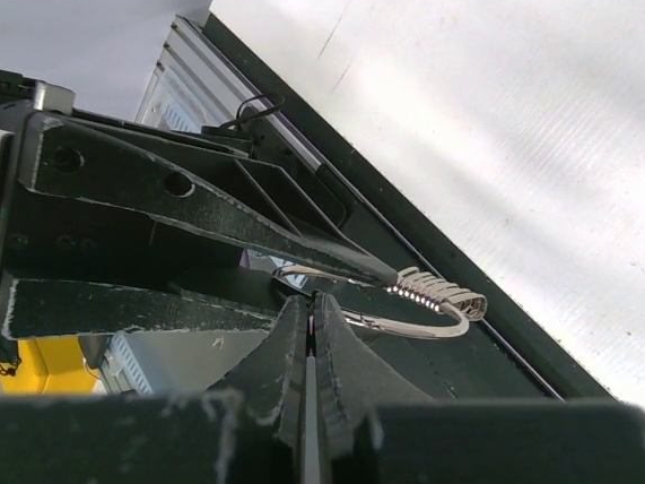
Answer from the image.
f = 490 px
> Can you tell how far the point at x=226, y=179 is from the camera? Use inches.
about 7.6 in
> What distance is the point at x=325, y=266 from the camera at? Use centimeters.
about 16.5 cm
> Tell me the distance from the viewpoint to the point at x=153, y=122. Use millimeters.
about 715 mm
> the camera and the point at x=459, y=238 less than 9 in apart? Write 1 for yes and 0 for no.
0
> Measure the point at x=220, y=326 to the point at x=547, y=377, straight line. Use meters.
about 0.305 m
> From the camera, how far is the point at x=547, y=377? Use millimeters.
about 382 mm
